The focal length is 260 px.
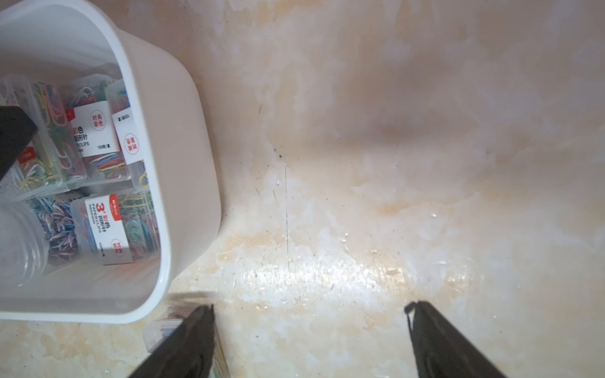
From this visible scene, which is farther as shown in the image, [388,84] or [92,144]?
[92,144]

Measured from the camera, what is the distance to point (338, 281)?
0.18m

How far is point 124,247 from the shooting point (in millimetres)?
198

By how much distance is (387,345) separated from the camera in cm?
18.1

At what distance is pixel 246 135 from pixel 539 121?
0.17 metres

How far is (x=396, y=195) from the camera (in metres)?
0.16

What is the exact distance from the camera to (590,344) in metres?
0.14

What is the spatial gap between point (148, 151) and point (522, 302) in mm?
218

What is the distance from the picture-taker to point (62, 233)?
209 mm

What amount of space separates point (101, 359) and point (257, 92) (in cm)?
30.1

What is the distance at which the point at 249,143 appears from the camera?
0.18m

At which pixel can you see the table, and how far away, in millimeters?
(337, 274), 182 millimeters

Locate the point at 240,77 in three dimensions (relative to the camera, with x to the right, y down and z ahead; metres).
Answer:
(-0.042, -0.071, 0.177)

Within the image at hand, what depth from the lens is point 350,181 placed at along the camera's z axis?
16.7 cm

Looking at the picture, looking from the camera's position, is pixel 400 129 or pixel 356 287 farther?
pixel 356 287

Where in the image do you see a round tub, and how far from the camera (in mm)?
(11, 246), 193 mm

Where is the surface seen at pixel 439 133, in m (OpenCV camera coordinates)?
(0.079, -0.030, 0.147)

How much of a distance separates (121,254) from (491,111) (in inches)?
10.27
